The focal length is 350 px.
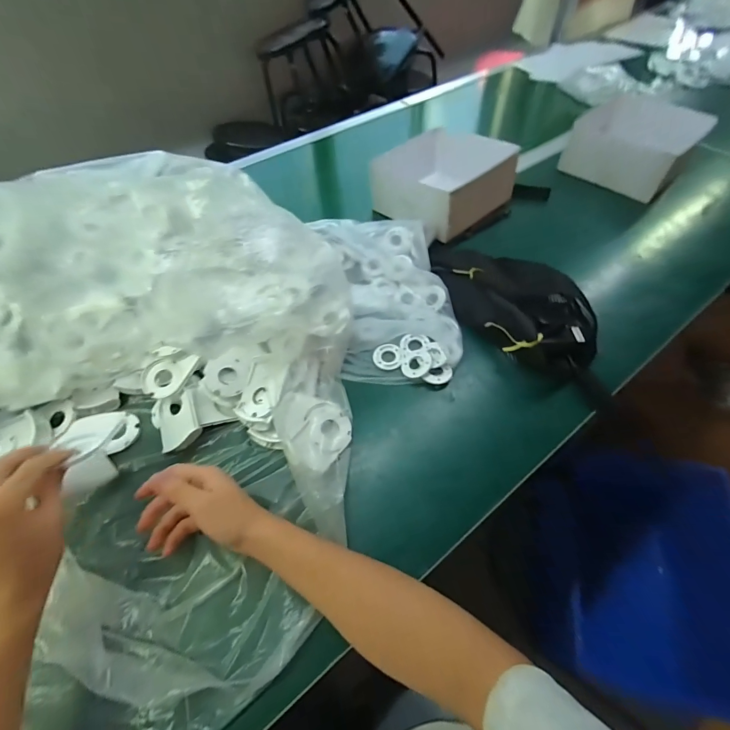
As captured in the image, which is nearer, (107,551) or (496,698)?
(496,698)

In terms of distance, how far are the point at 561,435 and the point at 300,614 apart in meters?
0.363

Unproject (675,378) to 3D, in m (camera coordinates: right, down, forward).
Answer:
(0.984, 0.042, 1.114)

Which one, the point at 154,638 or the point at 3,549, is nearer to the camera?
the point at 3,549

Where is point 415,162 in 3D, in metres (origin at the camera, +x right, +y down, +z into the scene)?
(0.120, -0.480, 0.836)

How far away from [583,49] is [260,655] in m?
1.869

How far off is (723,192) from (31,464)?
4.272 ft

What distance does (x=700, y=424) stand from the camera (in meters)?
1.105

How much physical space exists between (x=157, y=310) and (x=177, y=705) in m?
0.373

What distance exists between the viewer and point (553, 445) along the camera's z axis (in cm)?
44.0

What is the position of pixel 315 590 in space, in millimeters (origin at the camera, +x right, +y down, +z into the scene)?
(-46, 207, 324)

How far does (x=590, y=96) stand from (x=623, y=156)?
1.536 ft

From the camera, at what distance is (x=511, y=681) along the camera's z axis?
25.3cm

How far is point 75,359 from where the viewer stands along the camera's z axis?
458 millimetres

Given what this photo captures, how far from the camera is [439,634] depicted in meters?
0.278

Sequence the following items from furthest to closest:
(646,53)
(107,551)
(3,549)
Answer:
(646,53), (107,551), (3,549)

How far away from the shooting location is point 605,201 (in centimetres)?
78.7

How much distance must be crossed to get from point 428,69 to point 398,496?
2171 millimetres

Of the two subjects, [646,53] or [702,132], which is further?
[646,53]

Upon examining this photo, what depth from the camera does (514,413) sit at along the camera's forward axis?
1.526ft

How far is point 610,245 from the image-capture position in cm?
80.3

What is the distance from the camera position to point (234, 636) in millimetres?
333

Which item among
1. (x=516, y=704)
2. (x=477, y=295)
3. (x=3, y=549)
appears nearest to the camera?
(x=516, y=704)
